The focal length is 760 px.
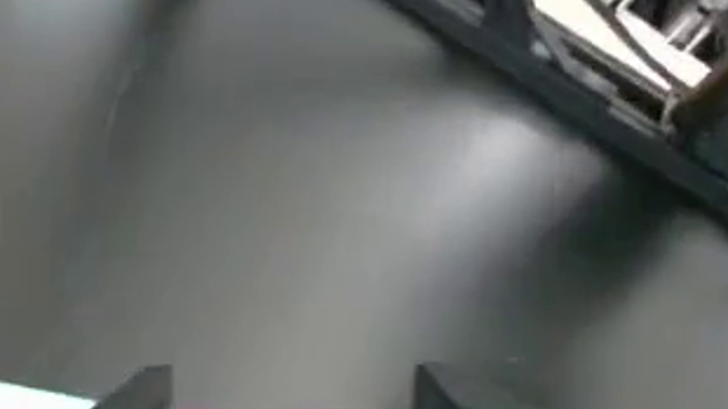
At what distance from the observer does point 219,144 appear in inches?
13.75

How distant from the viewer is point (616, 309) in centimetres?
40.5

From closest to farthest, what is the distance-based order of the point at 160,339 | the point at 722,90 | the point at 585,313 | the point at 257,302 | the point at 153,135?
the point at 160,339 < the point at 257,302 < the point at 153,135 < the point at 585,313 < the point at 722,90

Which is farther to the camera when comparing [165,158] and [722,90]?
[722,90]

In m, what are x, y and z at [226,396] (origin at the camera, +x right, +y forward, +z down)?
(-0.050, 0.268, 0.069)

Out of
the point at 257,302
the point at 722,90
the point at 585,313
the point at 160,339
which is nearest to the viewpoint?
the point at 160,339

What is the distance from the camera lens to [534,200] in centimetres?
43.2

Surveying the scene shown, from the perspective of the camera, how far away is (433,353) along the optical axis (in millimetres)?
329

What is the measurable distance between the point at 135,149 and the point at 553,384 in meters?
0.211

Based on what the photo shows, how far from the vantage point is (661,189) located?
499 millimetres

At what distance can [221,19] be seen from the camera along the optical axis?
41.1 cm

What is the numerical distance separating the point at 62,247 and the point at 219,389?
8.0cm

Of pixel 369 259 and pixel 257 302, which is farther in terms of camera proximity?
pixel 369 259

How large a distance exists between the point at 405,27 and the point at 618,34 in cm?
17.0

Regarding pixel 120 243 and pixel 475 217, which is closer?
pixel 120 243

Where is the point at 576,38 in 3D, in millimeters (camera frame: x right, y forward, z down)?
(134, 539, -107)

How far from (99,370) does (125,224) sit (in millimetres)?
67

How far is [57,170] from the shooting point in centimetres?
29.6

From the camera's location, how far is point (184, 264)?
0.973ft

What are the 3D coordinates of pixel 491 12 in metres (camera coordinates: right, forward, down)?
(0.075, 0.500, -0.117)

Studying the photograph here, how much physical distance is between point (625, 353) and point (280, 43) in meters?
0.234

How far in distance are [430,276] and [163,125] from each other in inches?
5.53

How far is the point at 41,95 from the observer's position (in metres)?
0.317
